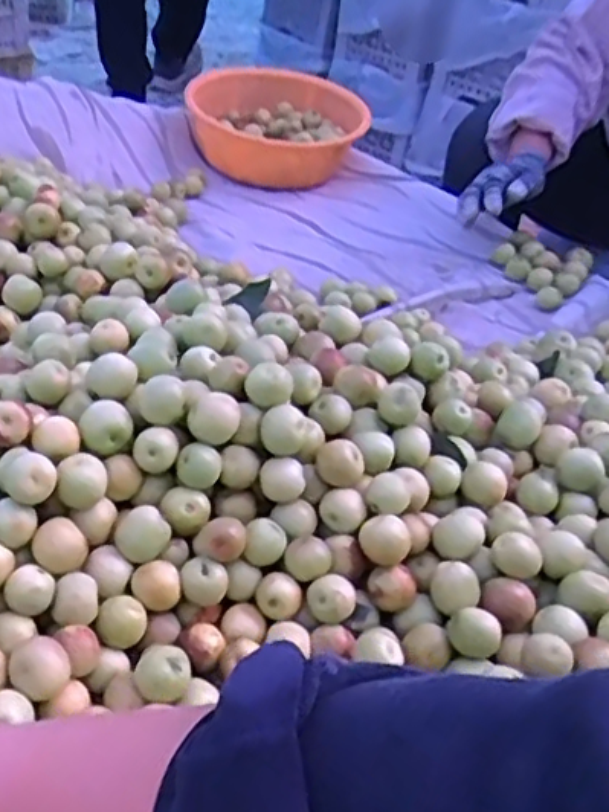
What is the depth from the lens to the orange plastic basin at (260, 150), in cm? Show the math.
Edges: (186, 114), (371, 124)
Real size across the line of sight ≈ 26.8 cm
Size in the image = sqrt((371 - 186)^2 + (124 - 114)^2) = 185 px
Focal length ≈ 850 px
Distance = focal length * real size / size in the image = 850 * 26.8 / 185 = 123.1 cm
